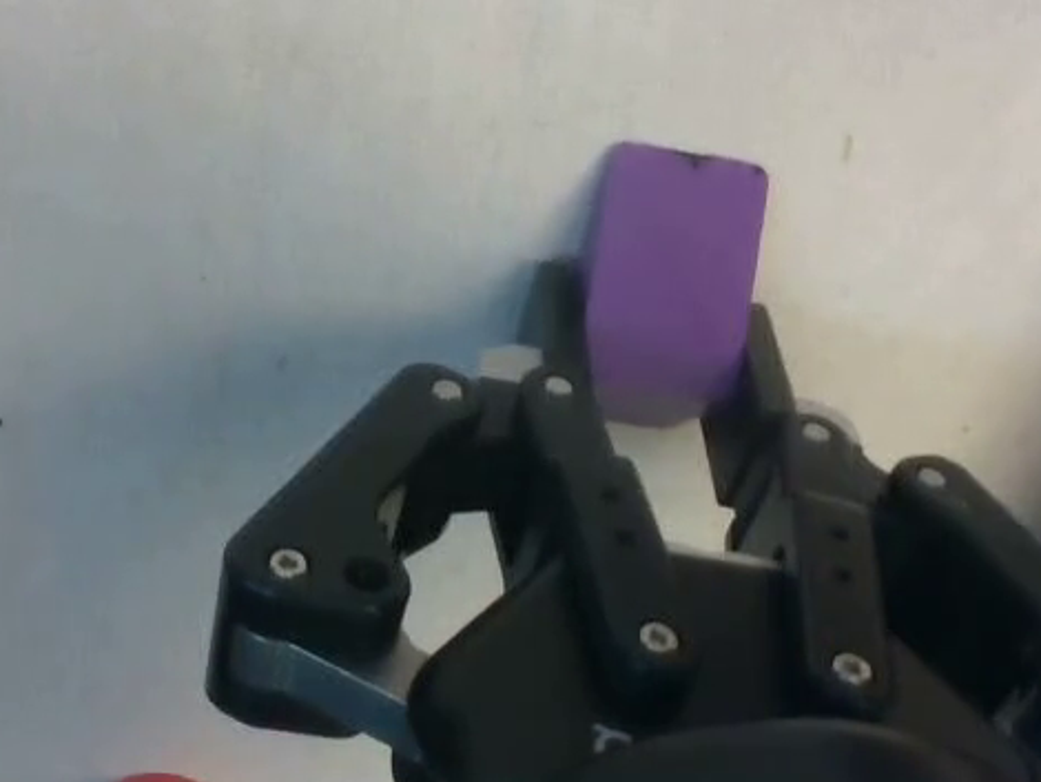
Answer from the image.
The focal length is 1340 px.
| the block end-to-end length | 5.4 cm. |
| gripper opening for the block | 2.9 cm. |
